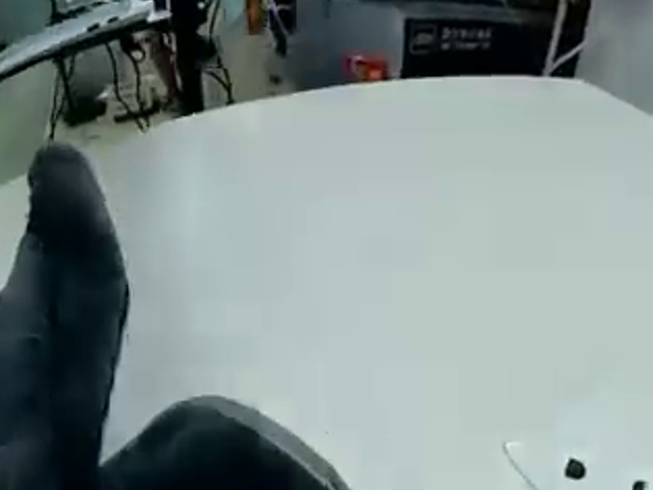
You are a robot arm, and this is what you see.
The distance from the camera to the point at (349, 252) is 10 inches.
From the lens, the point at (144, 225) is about 12 inches away.
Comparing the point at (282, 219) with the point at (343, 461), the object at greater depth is the point at (282, 219).
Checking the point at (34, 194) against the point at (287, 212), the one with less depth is the point at (34, 194).
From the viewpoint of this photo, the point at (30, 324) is 7 inches away.
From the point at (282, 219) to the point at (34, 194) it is 7 inches.
